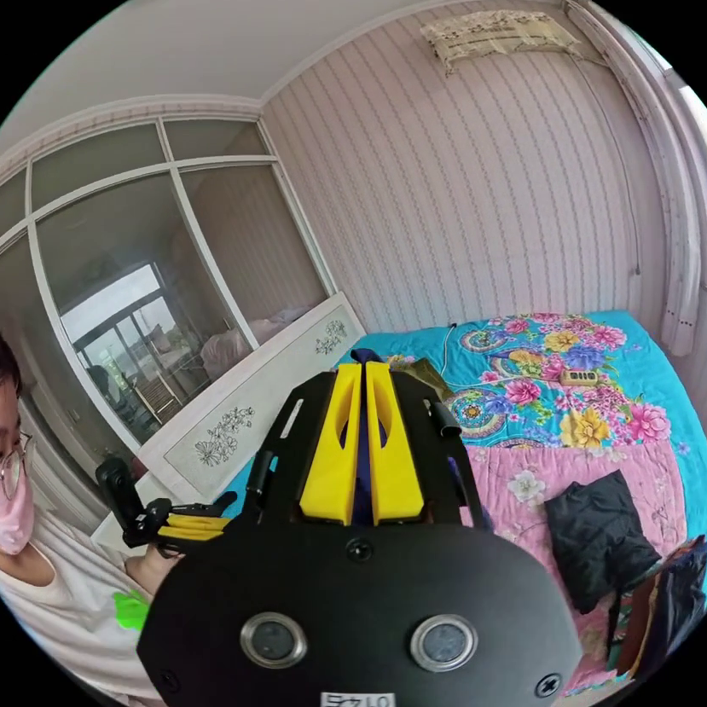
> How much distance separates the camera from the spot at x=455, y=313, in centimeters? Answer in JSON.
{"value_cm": 179.7}
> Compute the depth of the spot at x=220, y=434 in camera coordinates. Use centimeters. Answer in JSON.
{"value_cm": 121.5}
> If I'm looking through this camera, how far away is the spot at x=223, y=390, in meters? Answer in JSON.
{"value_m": 1.289}
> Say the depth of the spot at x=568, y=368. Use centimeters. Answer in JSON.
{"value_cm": 92.6}
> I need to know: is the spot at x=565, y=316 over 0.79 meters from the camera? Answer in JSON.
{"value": true}
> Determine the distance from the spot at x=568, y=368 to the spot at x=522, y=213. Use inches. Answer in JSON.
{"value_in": 38.7}
